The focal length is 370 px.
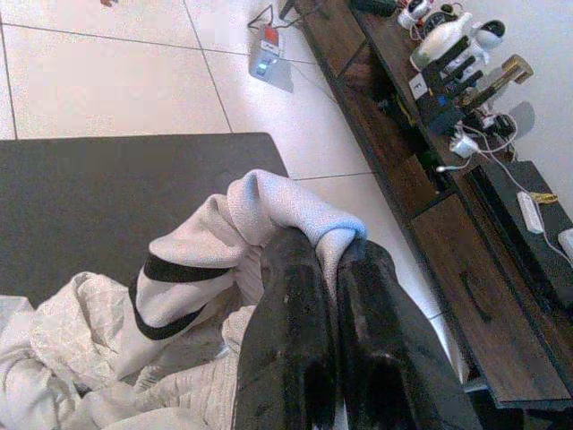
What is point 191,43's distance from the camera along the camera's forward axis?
1283 mm

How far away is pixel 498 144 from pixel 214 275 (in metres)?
1.23

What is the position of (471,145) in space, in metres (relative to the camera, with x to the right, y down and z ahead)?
(0.529, -0.198, 1.056)

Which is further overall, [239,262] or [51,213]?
[51,213]

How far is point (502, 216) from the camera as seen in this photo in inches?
38.74

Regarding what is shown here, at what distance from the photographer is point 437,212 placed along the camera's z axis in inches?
42.66

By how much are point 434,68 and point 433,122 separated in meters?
0.17

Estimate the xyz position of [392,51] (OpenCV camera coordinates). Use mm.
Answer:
(339, -535, 1198)

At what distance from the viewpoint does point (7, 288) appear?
438 millimetres

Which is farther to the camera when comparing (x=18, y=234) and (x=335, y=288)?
(x=18, y=234)

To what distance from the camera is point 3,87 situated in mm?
918

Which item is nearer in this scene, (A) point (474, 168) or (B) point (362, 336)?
(B) point (362, 336)

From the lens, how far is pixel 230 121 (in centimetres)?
120.5

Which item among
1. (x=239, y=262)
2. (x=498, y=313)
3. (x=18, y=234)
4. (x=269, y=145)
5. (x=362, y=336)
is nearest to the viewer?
(x=362, y=336)

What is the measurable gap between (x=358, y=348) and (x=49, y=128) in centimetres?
108.6

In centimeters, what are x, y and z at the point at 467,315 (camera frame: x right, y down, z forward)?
(51.5, 29.7, 104.9)

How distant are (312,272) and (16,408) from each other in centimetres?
29.8

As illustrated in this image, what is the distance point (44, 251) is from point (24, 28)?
0.89 meters

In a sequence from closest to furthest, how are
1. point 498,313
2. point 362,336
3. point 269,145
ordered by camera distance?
1. point 362,336
2. point 269,145
3. point 498,313

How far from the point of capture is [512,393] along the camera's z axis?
38.58 inches

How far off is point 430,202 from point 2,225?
3.399ft

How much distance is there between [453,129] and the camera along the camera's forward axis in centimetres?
109.7

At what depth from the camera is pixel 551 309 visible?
3.047 feet
